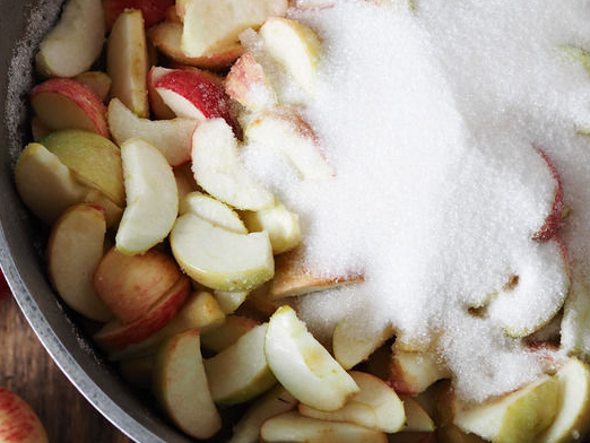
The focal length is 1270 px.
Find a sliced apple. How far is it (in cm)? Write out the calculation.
Location: (78, 259)
Edges: (75, 205), (81, 314)
Size in the image = sqrt((81 - 75)**2 + (314 - 205)**2) = 109 px
Actual size ~ 4.2 cm
Depth = focal length * actual size / size in the image = 1270 * 4.2 / 109 = 48.9 cm
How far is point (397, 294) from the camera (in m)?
0.48
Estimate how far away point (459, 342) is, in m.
0.48
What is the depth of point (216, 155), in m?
0.49
